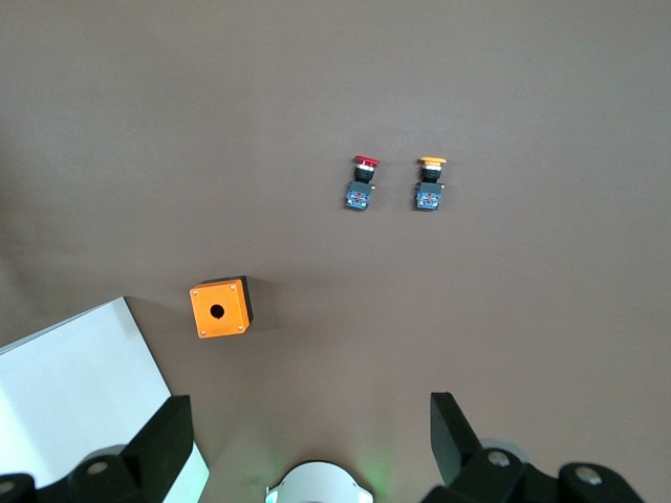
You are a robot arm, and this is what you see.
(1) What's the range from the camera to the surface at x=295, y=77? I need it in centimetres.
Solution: 61.3 cm
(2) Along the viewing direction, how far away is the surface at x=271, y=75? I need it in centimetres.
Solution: 61.4 cm
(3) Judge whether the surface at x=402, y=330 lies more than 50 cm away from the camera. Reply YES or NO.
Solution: YES
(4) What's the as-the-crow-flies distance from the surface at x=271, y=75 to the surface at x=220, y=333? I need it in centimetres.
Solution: 39.9 cm
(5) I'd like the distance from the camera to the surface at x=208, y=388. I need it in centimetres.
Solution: 69.4 cm
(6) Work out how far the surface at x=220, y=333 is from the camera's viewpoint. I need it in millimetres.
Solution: 613 mm
